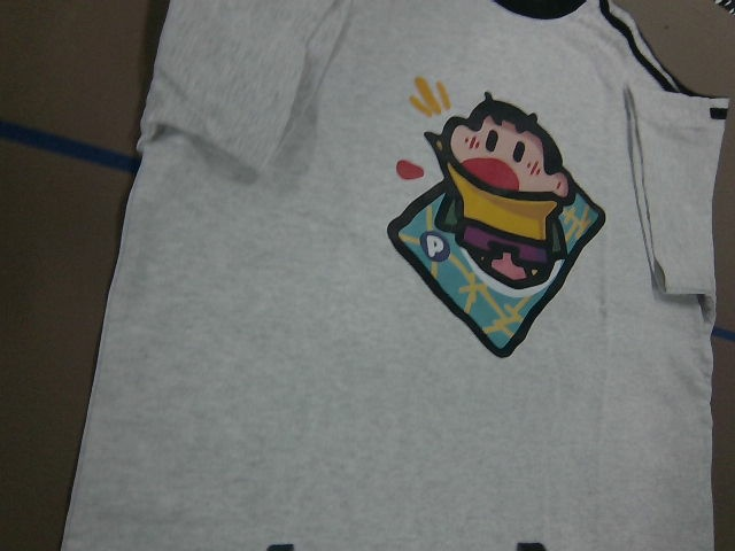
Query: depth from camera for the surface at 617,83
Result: About 51.2 centimeters
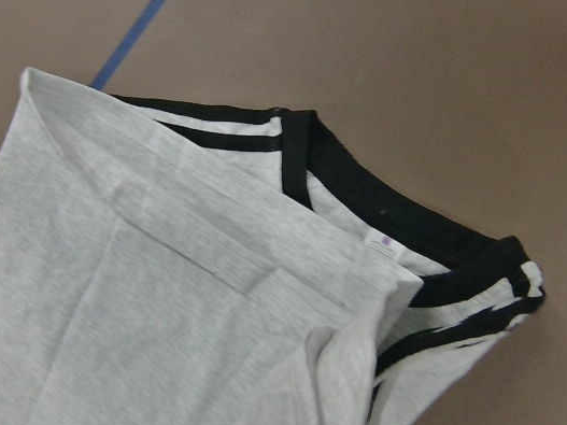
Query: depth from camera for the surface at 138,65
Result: About 36.3 centimeters
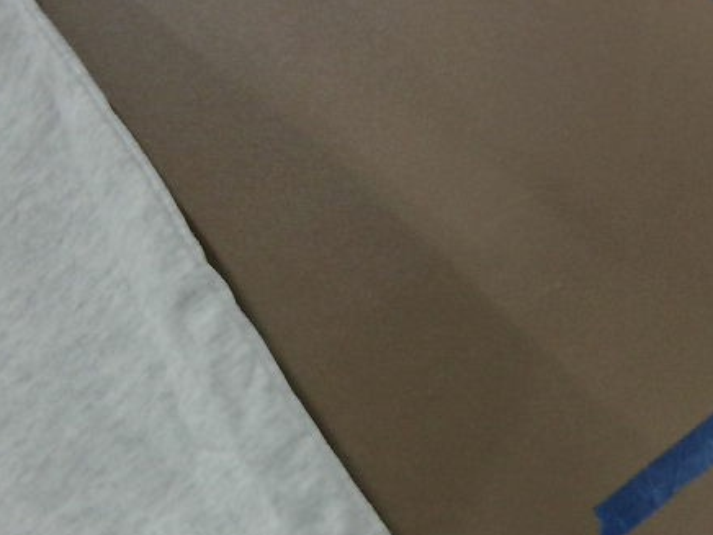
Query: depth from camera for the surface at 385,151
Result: About 21.9 centimeters
